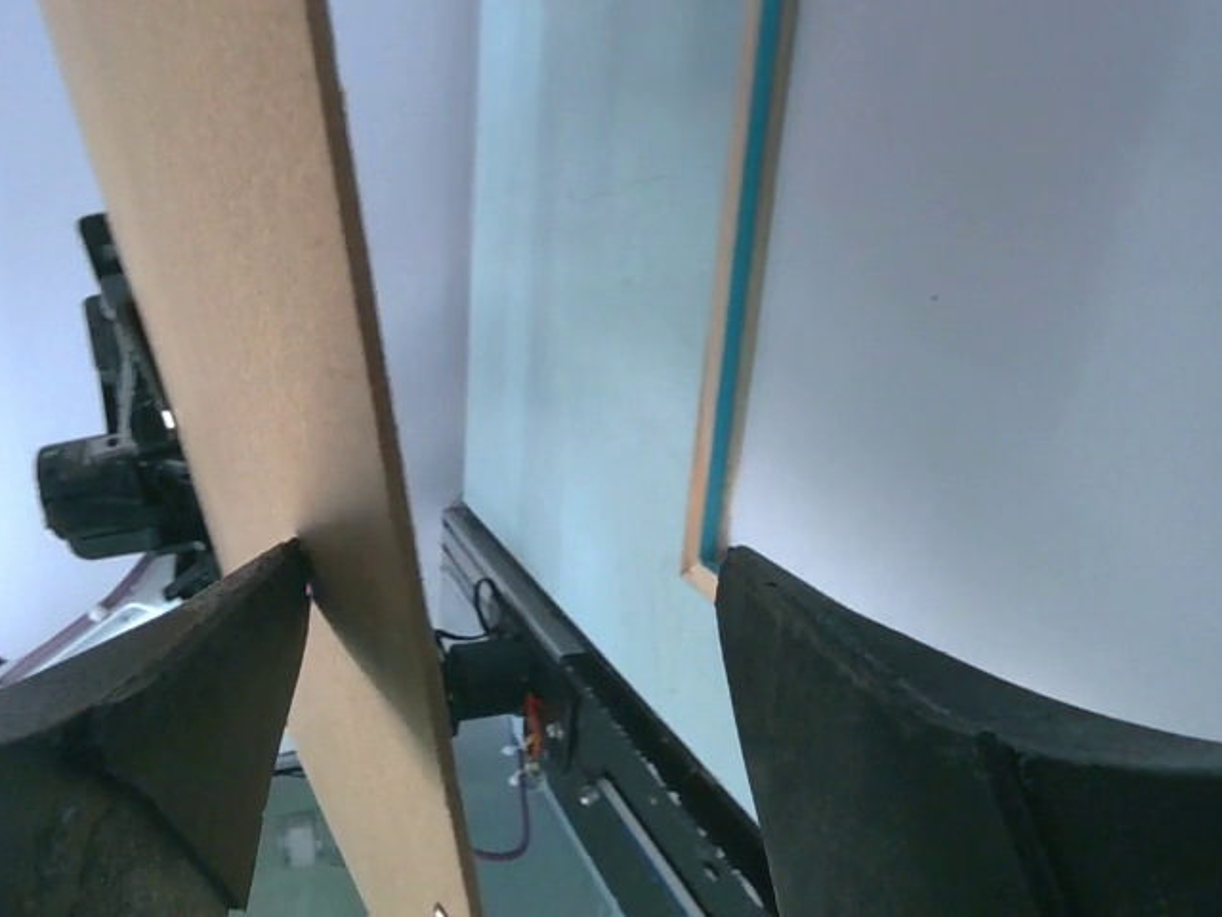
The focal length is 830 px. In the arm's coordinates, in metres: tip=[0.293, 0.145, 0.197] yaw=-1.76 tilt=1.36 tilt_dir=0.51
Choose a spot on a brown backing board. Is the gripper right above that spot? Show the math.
Brown backing board: at (224, 199)
Spot straight below the gripper: (1192, 515)
Offset right in the image ~ 0.017 m, after correcting for the viewing angle (in raw pixels, the point is left of the landing spot)
Offset up in the image ~ 0.055 m
Image right, in the arm's axes = (cos(yaw), sin(yaw)) = (cos(-1.76), sin(-1.76)) = (-0.188, -0.982)
Image up, in the arm's axes = (-sin(yaw), cos(yaw)) = (0.982, -0.188)
Move = offset right * image right + offset up * image up = 0.017 * (-0.188, -0.982) + 0.055 * (0.982, -0.188) = (0.051, -0.027) m
Goal = tip + move = (0.293, 0.145) + (0.051, -0.027) = (0.344, 0.118) m
Distance to move = sqrt(0.051**2 + (-0.027)**2) = 0.058 m
Lined up (within 0.02 m)? 0.058 >= 0.02, so no
